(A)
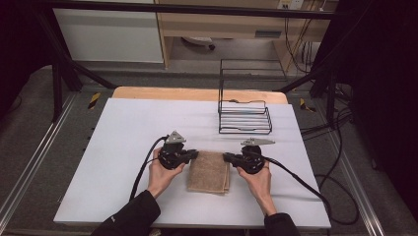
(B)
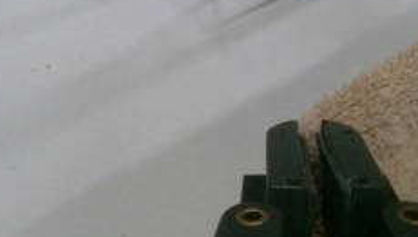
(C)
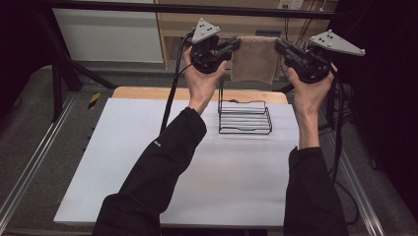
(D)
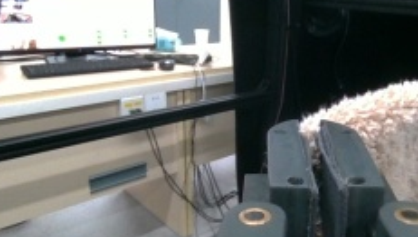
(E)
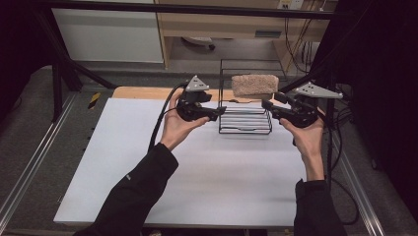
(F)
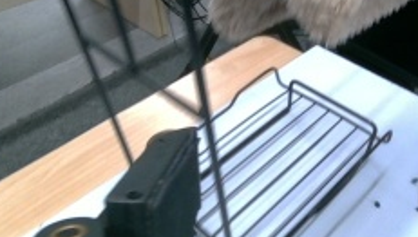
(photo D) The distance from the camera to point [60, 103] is 126cm.
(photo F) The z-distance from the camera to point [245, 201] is 37cm.
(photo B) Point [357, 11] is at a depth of 25cm.
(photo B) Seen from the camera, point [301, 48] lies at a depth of 22cm.
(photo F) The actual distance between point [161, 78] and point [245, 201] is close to 120cm.
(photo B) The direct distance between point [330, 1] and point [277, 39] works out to 6cm.
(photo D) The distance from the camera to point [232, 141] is 177cm.
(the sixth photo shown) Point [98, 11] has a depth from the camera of 194cm.
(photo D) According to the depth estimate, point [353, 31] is 125cm from the camera.
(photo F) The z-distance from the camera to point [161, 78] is 153cm.
